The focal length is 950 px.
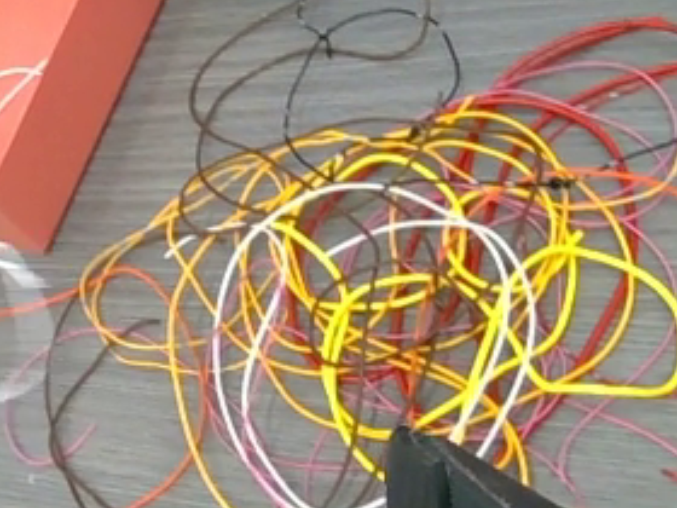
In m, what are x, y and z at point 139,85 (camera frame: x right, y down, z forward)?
(-0.108, -0.091, 0.512)

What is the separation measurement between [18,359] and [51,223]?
2.84 inches

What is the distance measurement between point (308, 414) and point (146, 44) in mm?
247

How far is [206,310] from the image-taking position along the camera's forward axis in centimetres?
42.9

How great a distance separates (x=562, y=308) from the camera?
379 millimetres

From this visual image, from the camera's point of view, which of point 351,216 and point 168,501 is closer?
point 168,501

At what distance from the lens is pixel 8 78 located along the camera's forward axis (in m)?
0.55

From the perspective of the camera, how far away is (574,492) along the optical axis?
0.35 meters

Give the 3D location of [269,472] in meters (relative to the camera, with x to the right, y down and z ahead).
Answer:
(-0.028, 0.089, 0.381)

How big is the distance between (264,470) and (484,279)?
0.12 m

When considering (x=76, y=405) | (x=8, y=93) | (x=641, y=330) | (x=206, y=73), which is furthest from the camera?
(x=8, y=93)

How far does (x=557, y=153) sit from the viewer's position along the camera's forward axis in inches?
16.37

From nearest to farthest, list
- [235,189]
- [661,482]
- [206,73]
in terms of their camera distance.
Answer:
[661,482], [235,189], [206,73]

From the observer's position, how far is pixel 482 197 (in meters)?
0.41

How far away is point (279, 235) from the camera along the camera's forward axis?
1.414ft

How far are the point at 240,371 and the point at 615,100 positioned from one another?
19.1cm

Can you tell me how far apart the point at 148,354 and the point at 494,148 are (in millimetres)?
175

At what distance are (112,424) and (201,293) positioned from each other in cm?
7.2

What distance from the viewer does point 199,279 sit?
43.8 centimetres

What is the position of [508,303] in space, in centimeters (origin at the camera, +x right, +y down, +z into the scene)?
(6.5, 2.0, 38.5)

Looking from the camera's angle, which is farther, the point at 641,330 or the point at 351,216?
the point at 351,216

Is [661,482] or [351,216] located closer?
[661,482]

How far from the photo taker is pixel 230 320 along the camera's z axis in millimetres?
420
